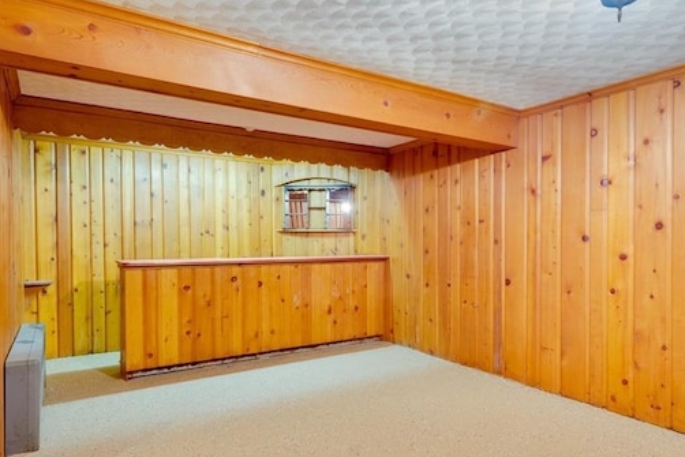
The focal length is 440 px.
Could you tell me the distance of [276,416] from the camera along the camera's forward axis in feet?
8.64

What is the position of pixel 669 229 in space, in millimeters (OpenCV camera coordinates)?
(1832, 8, 2398)

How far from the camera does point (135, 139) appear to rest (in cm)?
317

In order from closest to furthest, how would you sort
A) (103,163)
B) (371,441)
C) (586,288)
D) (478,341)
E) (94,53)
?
(94,53), (371,441), (586,288), (478,341), (103,163)

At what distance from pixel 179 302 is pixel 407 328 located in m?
2.14

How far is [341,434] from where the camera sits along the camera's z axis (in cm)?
238

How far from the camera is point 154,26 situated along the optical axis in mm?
1955

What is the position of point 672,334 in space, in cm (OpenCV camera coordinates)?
(185, 60, 238)

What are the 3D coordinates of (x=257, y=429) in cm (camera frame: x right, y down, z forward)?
(-48, 114, 246)

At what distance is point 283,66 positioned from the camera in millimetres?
2272

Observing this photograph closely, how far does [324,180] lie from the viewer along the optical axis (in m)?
5.25

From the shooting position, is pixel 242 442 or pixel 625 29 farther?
pixel 242 442

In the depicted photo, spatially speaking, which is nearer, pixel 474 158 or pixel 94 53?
pixel 94 53

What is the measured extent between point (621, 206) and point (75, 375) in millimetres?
4085

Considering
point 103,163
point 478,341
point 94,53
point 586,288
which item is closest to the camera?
point 94,53

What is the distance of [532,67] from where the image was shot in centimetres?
238

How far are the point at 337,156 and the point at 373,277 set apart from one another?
1300 mm

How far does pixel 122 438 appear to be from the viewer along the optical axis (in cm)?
236

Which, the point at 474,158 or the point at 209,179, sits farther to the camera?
the point at 209,179

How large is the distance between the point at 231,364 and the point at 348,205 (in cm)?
234

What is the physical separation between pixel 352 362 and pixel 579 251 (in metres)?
2.03

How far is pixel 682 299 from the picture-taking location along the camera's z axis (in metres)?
2.34

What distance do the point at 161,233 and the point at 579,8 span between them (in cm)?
401
